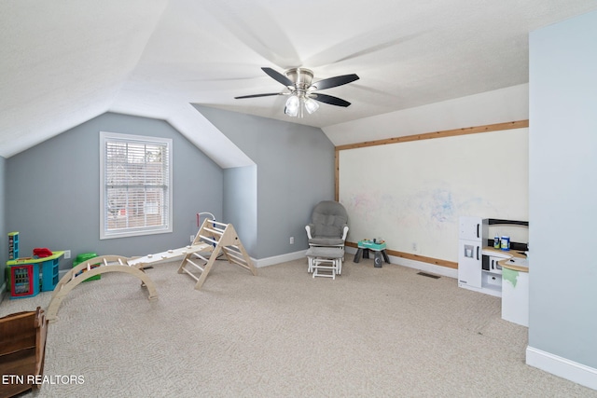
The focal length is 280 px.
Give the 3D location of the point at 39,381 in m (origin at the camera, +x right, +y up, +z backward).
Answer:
(-1.54, -1.09, -1.67)

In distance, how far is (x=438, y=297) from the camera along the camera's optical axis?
11.3ft

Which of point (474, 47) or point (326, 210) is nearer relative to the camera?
point (474, 47)

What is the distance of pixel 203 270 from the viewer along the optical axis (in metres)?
3.75

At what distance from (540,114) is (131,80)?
12.4 feet

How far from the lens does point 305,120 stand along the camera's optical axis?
4938 millimetres

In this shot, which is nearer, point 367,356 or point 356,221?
point 367,356

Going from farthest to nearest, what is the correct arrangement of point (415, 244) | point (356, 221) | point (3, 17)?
point (356, 221) > point (415, 244) > point (3, 17)

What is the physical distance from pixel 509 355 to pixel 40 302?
15.7ft

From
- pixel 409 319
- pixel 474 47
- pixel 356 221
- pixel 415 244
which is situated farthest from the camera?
pixel 356 221

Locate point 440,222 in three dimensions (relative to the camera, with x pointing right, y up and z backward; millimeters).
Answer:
(2223, -364, -4375)

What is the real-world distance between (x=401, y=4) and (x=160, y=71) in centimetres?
225

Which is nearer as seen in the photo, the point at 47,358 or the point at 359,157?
the point at 47,358

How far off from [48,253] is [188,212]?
201 centimetres

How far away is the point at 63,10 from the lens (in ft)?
4.08

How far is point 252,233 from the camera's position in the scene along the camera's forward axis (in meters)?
4.78

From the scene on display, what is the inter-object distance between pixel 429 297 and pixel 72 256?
16.3ft

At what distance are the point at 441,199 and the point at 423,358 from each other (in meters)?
2.79

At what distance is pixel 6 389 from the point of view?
1574 mm

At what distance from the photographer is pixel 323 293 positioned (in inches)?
140

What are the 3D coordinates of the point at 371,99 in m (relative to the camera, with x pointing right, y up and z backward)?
(0.98, 1.33, -3.73)

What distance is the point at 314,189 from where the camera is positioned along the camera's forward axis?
550 centimetres

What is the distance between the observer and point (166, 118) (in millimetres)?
4691
